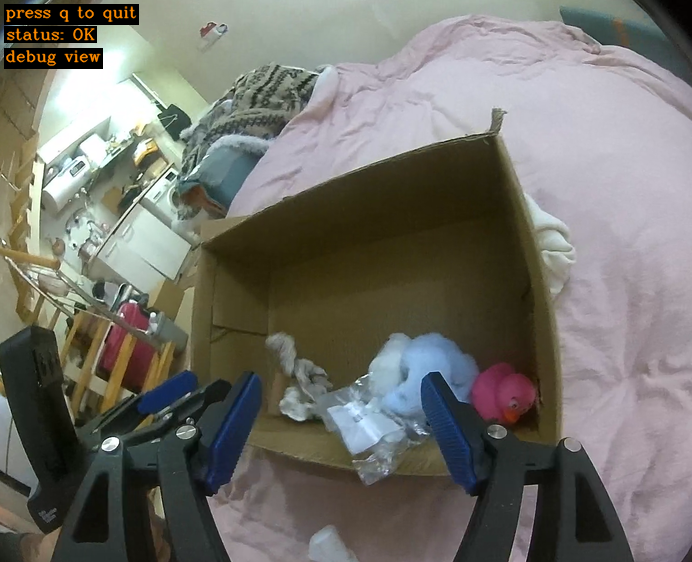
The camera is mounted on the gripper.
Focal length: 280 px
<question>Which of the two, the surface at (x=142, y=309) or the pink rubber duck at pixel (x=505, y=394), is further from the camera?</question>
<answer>surface at (x=142, y=309)</answer>
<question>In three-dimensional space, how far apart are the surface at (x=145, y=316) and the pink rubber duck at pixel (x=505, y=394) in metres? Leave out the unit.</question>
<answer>2.149</answer>
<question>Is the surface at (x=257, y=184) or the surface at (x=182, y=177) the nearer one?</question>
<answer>surface at (x=257, y=184)</answer>
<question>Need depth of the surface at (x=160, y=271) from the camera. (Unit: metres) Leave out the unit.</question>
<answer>2.250</answer>
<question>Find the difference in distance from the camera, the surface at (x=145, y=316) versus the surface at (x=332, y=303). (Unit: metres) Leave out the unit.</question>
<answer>1.341</answer>
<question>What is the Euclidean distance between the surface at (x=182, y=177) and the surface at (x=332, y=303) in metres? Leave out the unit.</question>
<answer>0.970</answer>
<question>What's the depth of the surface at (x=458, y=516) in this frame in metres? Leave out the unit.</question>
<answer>0.132</answer>
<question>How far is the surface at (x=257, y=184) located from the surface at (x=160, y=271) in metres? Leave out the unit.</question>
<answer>2.298</answer>
